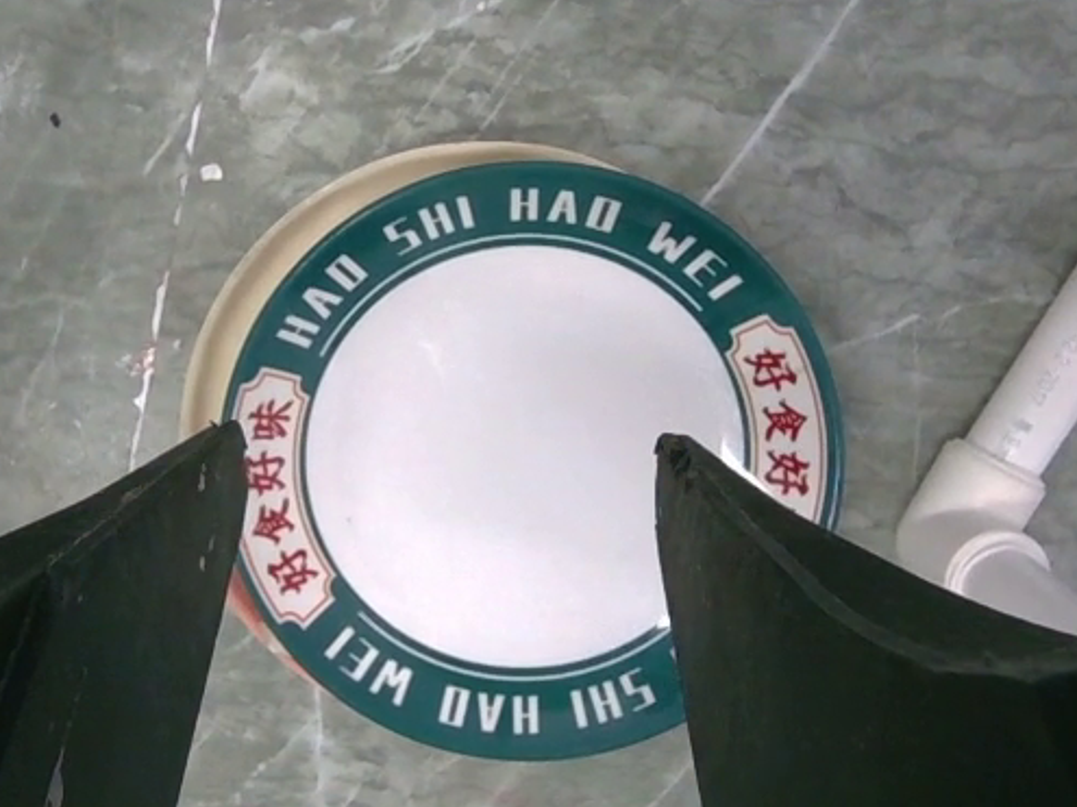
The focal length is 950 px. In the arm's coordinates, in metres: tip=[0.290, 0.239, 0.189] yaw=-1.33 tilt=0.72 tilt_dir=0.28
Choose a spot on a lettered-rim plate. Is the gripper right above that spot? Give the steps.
Lettered-rim plate: at (582, 708)
Spot straight below the gripper: (484, 310)
Gap right in the picture: about 0.033 m
Gap up in the picture: about -0.137 m
Picture right, in the arm's axes = (cos(yaw), sin(yaw)) = (cos(-1.33), sin(-1.33)) = (0.238, -0.971)
Picture up, in the arm's axes = (-sin(yaw), cos(yaw)) = (0.971, 0.238)
Move = gap right * picture right + gap up * picture up = 0.033 * (0.238, -0.971) + (-0.137) * (0.971, 0.238) = (-0.125, -0.065) m
Goal = tip + move = (0.290, 0.239) + (-0.125, -0.065) = (0.165, 0.174) m
Distance to move = sqrt((-0.125)^2 + (-0.065)^2) = 0.141 m
Lined up (within 0.02 m)? 0.141 >= 0.02, so no
